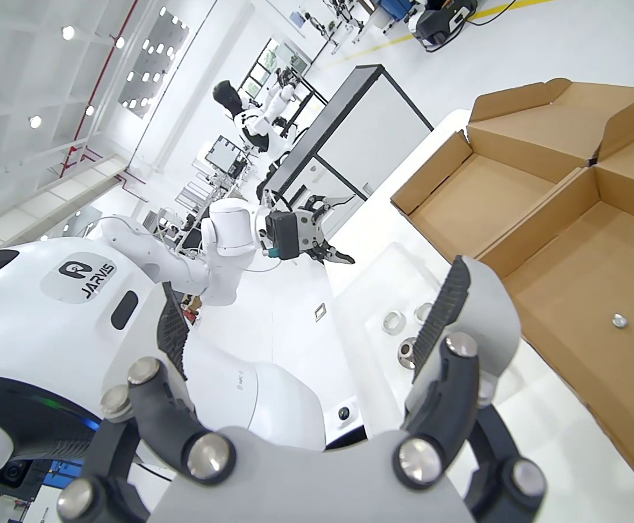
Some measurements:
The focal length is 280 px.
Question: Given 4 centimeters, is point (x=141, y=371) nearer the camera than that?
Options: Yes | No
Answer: No

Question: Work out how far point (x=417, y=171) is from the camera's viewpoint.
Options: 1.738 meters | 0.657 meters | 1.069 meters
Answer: 0.657 meters

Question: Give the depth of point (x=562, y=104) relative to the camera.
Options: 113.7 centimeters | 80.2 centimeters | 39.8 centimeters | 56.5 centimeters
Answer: 56.5 centimeters

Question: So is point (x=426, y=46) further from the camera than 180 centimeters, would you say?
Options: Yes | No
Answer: Yes

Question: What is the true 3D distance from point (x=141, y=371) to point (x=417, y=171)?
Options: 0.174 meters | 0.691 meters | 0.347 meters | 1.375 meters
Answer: 0.691 meters

